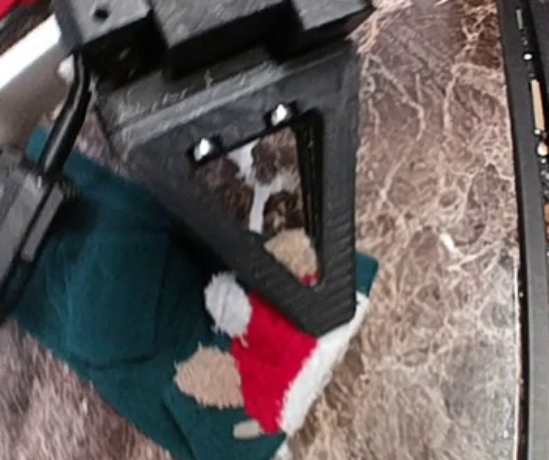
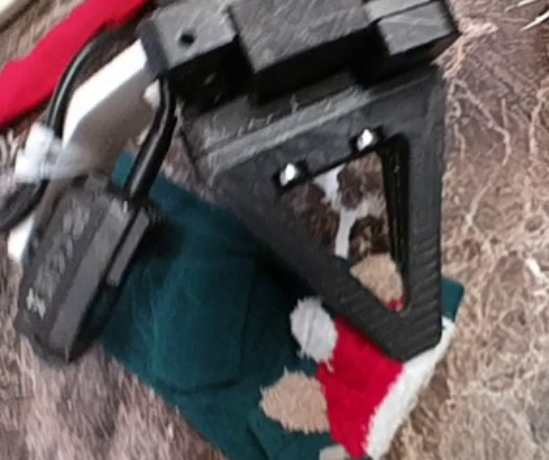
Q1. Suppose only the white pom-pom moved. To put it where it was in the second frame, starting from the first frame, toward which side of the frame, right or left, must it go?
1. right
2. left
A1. 1.

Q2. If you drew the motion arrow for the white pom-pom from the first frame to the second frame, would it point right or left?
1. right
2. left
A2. 1.

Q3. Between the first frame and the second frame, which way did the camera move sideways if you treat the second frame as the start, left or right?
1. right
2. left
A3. 1.

